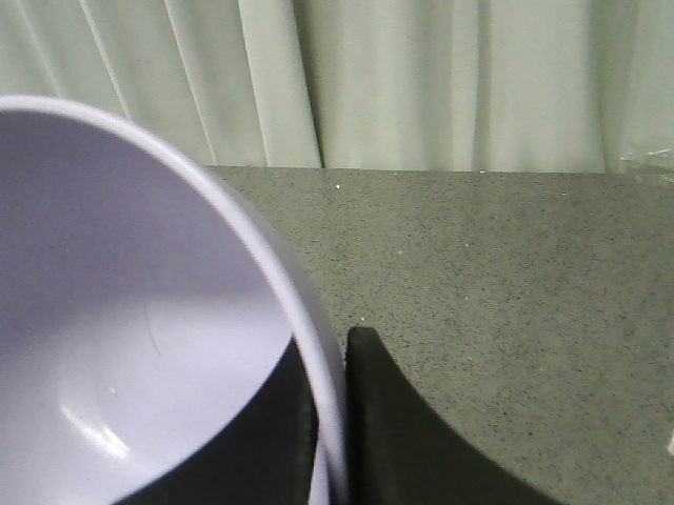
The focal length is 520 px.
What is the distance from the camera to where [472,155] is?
30.53 inches

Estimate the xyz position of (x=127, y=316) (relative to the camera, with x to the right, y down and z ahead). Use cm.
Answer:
(-6.4, 2.5, 15.9)

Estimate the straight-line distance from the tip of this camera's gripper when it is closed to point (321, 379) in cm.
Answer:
3.2

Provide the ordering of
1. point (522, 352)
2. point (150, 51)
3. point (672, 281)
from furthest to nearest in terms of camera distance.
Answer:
point (150, 51)
point (672, 281)
point (522, 352)

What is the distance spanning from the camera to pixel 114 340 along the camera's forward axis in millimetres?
159

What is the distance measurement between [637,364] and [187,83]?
708 mm

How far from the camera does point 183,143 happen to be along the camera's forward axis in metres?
0.882

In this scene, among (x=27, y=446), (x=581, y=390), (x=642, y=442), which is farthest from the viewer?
(x=581, y=390)

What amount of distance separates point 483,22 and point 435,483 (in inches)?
27.88

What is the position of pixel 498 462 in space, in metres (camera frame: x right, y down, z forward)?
(0.136, 0.192, 0.441)

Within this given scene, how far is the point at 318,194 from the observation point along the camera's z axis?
78.2 centimetres

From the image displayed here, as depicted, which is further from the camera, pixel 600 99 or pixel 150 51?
pixel 150 51

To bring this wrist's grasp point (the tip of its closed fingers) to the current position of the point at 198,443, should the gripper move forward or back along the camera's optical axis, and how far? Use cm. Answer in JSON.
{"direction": "forward", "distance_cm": 3.3}

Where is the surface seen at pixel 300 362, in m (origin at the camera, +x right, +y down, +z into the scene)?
(-0.007, 0.023, 0.096)

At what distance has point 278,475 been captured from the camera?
63 mm

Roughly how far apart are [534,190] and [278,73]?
1.305 feet

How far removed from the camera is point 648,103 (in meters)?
0.692

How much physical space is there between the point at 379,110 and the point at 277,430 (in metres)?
0.734

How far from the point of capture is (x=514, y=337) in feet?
1.759

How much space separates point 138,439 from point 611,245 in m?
0.607

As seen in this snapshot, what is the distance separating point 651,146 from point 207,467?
810 mm

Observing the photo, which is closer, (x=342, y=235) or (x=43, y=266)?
(x=43, y=266)

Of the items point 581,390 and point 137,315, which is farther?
point 581,390

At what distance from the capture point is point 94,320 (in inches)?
6.25

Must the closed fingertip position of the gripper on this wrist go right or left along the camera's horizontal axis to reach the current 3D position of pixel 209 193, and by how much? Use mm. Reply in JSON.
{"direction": "left", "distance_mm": 24}

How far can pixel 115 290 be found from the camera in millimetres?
158

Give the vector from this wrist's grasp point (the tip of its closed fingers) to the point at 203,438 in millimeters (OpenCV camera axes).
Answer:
(-39, 29, 33)
